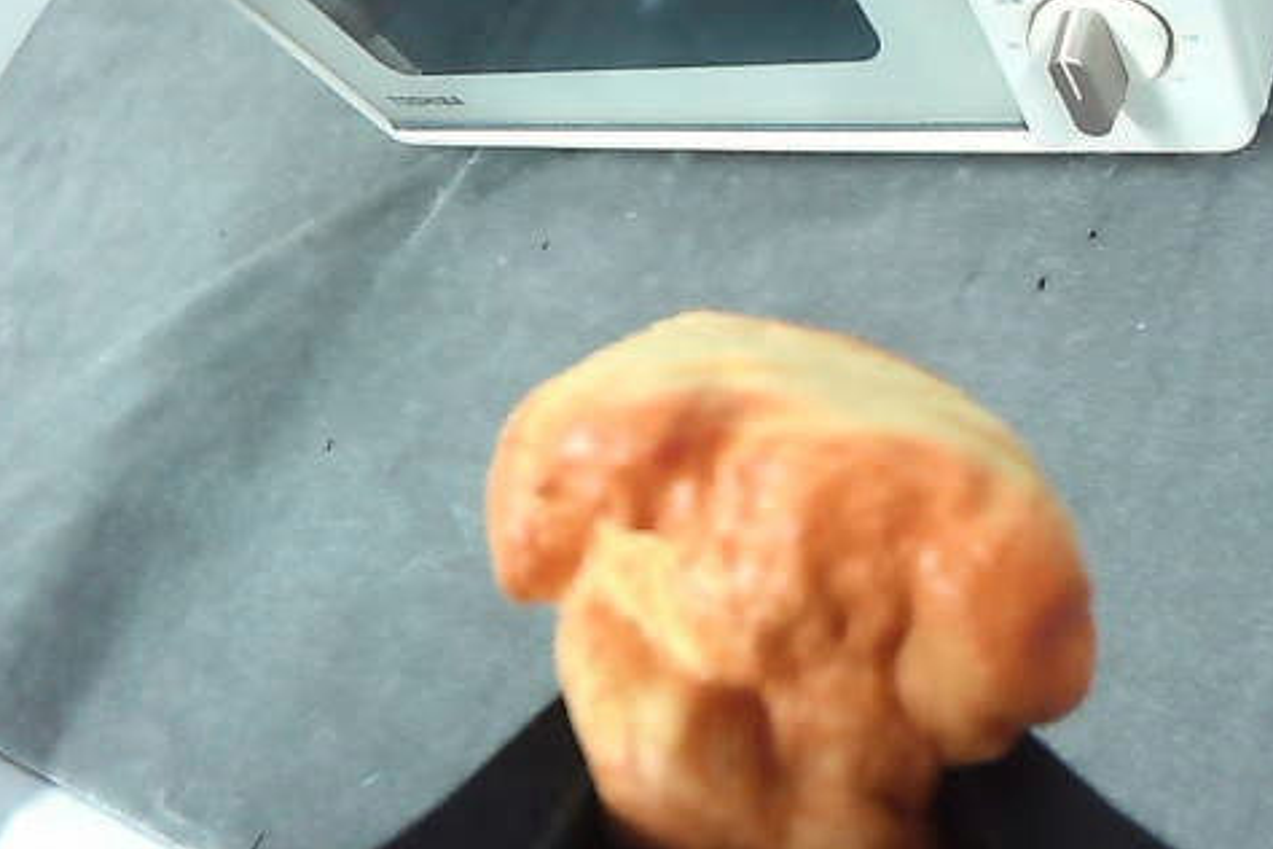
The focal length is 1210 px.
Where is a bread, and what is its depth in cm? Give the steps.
Position in the image: (785, 605)
Edges: (581, 750), (1071, 524)
Span in the image = √((1071 − 581)² + (750 − 524)²) = 540 px
True span ≈ 4.0 cm
Distance = focal length × true span / span in the image = 1210 × 4.0 / 540 = 9.0 cm
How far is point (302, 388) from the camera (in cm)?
53.7
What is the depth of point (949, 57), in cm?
34.7
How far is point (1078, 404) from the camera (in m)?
0.36
